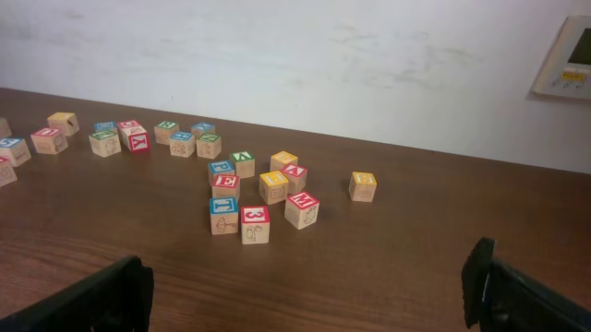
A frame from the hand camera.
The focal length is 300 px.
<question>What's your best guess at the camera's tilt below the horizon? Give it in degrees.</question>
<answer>Roughly 30 degrees.</answer>
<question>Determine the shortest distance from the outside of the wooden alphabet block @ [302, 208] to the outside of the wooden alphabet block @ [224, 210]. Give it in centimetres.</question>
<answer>Roughly 6.1 cm.</answer>
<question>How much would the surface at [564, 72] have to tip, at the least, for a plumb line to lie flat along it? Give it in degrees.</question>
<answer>Roughly 2 degrees.</answer>
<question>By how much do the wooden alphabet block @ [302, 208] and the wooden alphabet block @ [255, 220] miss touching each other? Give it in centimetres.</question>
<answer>Roughly 3.2 cm.</answer>
